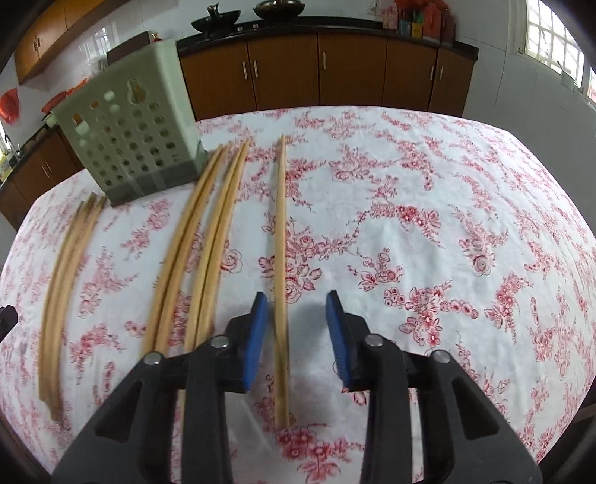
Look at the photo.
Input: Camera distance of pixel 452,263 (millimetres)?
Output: I'd estimate 134 mm.
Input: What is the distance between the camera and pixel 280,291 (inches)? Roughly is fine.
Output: It's 5 in away.
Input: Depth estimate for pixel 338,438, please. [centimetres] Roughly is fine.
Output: Depth: 8 cm.
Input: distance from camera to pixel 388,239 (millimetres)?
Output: Roughly 150 mm.
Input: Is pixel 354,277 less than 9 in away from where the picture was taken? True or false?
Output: True.
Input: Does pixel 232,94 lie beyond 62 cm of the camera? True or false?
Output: True.
